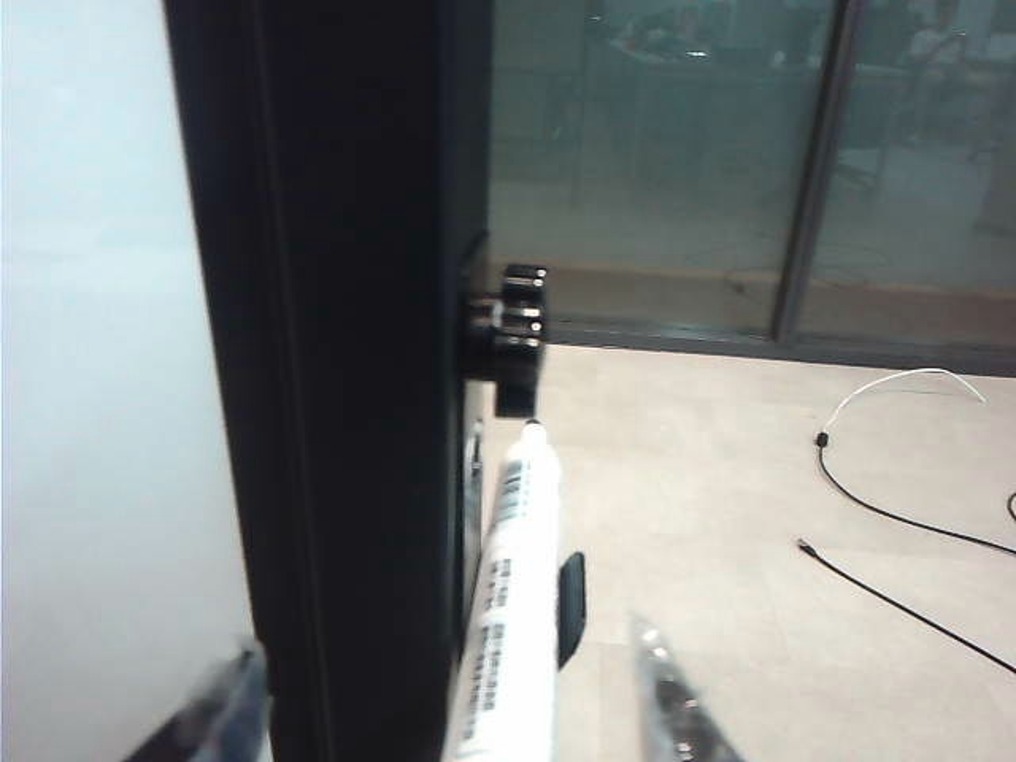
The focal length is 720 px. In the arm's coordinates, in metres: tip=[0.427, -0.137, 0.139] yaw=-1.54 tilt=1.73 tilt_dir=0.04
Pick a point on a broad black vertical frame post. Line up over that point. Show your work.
Broad black vertical frame post: at (335, 365)
Where the gripper would land: (449, 659)
Error right in the picture ~ -0.015 m
Error up in the picture ~ 0.006 m
Picture right, in the arm's axes = (cos(yaw), sin(yaw)) = (cos(-1.54), sin(-1.54)) = (0.031, -1.000)
Picture up, in the arm's axes = (-sin(yaw), cos(yaw)) = (1.000, 0.031)
Move = error right * picture right + error up * picture up = -0.015 * (0.031, -1.000) + 0.006 * (1.000, 0.031) = (0.006, 0.015) m
Target = tip + move = (0.427, -0.137) + (0.006, 0.015) = (0.433, -0.122) m
Distance to move = sqrt(0.006**2 + 0.015**2) = 0.016 m
Lined up before moving (within 0.02 m)? 0.016 < 0.02, so yes
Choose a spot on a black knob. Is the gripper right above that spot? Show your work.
Black knob: at (508, 338)
Where the gripper would land: (449, 659)
Error right in the picture ~ 0.005 m
Error up in the picture ~ 0.014 m
Picture right, in the arm's axes = (cos(yaw), sin(yaw)) = (cos(-1.54), sin(-1.54)) = (0.031, -1.000)
Picture up, in the arm's axes = (-sin(yaw), cos(yaw)) = (1.000, 0.031)
Move = error right * picture right + error up * picture up = 0.005 * (0.031, -1.000) + 0.014 * (1.000, 0.031) = (0.014, -0.005) m
Target = tip + move = (0.427, -0.137) + (0.014, -0.005) = (0.441, -0.142) m
Distance to move = sqrt(0.014**2 + (-0.005)**2) = 0.015 m
Lined up (within 0.02 m)? 0.015 < 0.02, so yes
